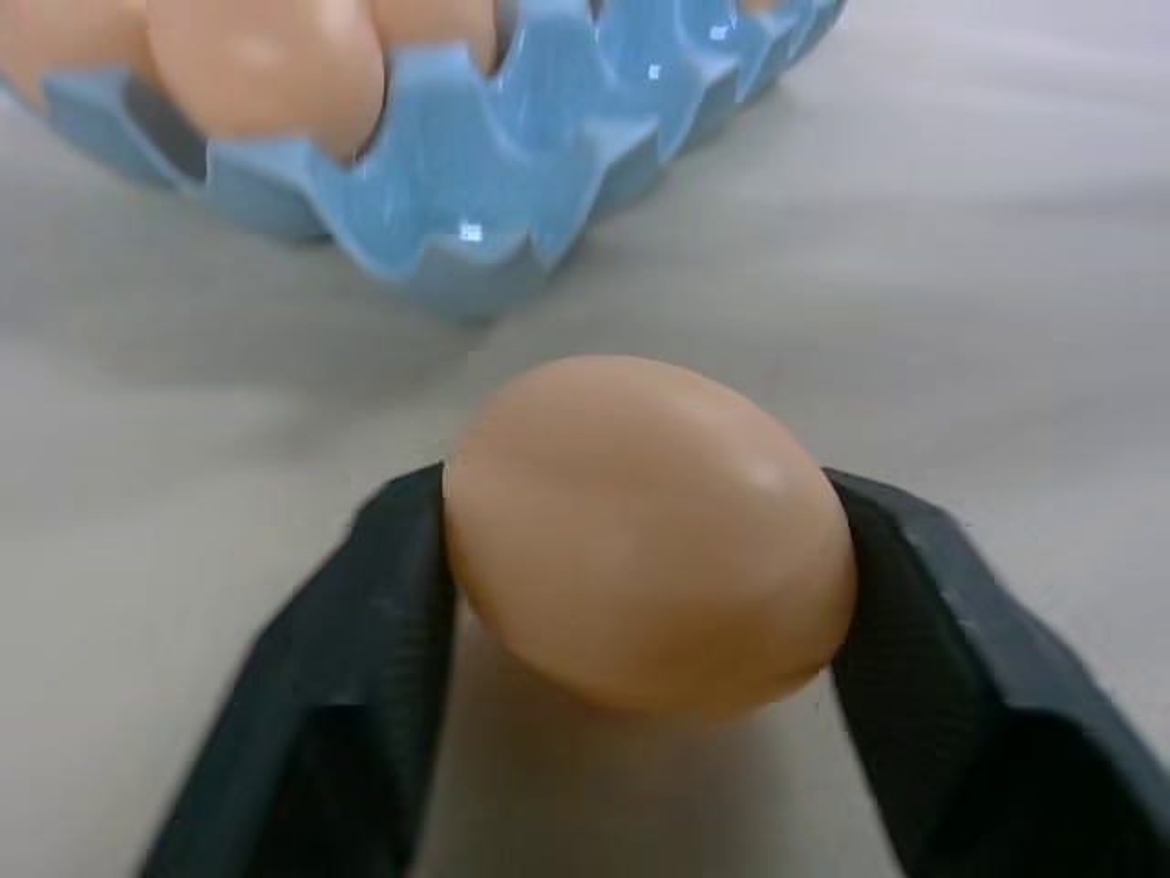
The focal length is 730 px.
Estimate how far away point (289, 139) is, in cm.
13.0
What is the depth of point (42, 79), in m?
0.136
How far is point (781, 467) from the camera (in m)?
0.079
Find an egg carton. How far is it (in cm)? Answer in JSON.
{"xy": [481, 182], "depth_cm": 13.9}
